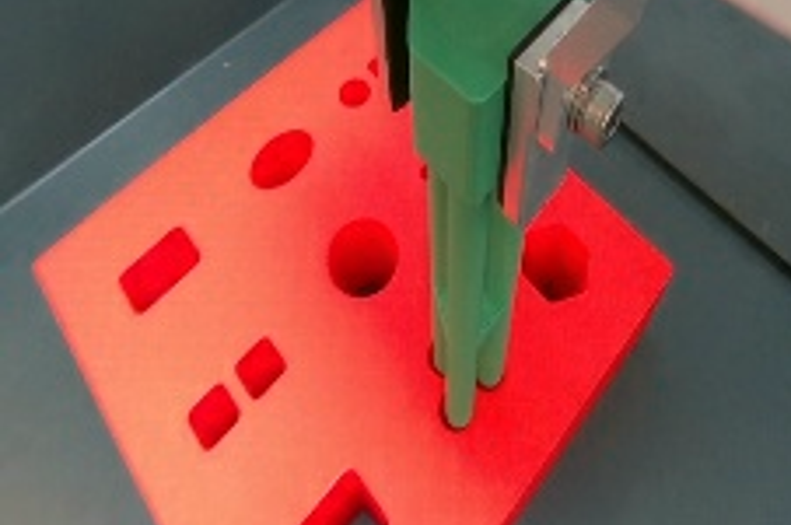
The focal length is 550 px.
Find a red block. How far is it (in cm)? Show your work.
Location: (302, 316)
Edge pixels: (110, 202), (512, 513)
Apparent size = sqrt((512 - 110)**2 + (513 - 202)**2) = 508 px
True size ~ 23.3 cm
Distance from the camera = focal length * true size / apparent size = 550 * 23.3 / 508 = 25.2 cm
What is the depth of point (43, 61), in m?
0.34
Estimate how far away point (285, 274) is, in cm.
26.7
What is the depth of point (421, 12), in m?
0.12
